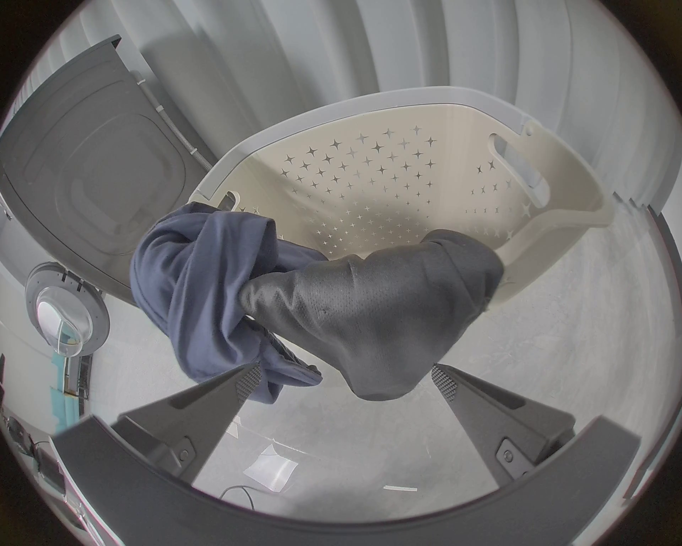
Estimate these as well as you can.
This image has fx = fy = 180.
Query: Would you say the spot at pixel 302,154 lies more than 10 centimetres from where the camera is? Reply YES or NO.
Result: YES
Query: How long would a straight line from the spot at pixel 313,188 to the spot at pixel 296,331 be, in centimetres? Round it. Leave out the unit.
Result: 28
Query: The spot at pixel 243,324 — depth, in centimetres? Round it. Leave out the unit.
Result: 12
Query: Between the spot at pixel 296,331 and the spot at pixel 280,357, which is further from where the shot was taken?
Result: spot at pixel 280,357
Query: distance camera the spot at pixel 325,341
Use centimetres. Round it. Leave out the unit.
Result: 12
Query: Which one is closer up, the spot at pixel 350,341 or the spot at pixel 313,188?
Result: spot at pixel 350,341
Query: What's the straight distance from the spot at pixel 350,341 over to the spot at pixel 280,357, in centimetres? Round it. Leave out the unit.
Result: 10
